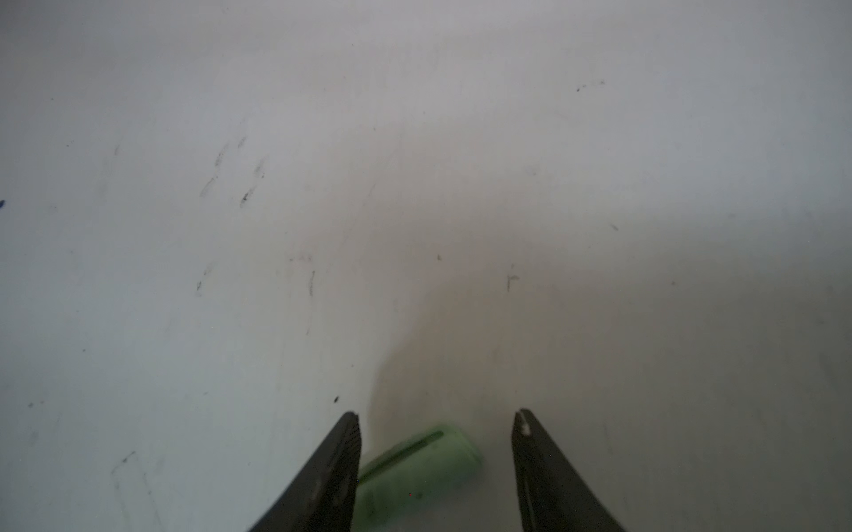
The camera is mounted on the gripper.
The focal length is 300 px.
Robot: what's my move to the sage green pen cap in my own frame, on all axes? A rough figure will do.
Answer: left by 7 mm, then down by 13 mm, then back by 5 mm
